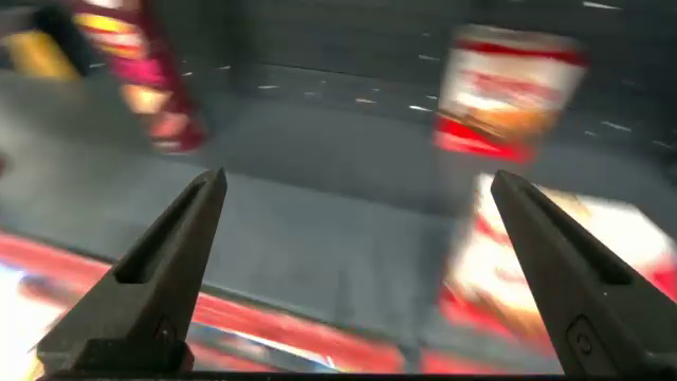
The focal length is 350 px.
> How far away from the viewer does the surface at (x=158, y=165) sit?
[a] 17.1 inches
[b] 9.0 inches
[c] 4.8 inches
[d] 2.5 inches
[a] 17.1 inches
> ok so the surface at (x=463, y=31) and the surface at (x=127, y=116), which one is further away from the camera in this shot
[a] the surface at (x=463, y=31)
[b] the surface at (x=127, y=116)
[b] the surface at (x=127, y=116)
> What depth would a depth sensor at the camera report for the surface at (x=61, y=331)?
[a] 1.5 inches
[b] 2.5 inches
[b] 2.5 inches
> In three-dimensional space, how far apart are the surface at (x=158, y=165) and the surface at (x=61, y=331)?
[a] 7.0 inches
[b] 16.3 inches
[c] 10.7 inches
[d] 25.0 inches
[b] 16.3 inches
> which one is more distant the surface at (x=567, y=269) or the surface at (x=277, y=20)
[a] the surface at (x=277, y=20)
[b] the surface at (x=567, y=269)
[a] the surface at (x=277, y=20)
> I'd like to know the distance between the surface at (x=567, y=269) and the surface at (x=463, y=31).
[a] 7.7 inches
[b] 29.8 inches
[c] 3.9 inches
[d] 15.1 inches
[d] 15.1 inches
